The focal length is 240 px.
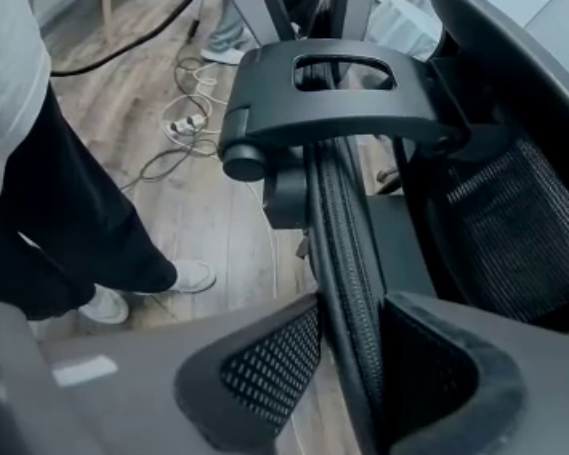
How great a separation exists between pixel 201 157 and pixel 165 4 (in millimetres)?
1848

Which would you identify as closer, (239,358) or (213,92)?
(239,358)

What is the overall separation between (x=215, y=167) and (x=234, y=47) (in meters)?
1.004

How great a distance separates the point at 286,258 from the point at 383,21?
1778 millimetres

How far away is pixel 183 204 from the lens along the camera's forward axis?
115.4cm

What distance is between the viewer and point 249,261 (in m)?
1.142

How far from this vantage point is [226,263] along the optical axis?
1.114 meters

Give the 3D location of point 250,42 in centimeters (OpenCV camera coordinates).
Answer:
(-35.9, -144.2, 165.3)

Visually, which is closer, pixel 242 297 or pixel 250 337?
pixel 250 337

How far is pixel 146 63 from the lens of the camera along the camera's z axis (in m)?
1.360

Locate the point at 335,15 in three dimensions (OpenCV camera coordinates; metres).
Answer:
(0.026, -0.143, 0.124)

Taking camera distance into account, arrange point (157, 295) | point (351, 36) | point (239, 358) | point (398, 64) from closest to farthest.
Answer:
point (239, 358) < point (398, 64) < point (351, 36) < point (157, 295)

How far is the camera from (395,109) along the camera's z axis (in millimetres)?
94

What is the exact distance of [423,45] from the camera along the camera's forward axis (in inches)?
45.97

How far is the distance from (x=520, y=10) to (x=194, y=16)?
9.165 feet

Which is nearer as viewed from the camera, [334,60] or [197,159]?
[334,60]

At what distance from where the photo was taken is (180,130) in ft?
4.061

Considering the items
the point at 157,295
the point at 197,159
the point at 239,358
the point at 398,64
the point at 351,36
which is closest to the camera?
the point at 239,358

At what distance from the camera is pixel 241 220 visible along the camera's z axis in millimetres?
1198

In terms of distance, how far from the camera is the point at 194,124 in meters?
1.265

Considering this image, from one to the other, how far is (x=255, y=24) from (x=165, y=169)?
1202mm

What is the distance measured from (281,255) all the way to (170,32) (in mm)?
1823

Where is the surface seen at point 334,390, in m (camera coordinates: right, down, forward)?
(0.175, 0.720, 0.989)
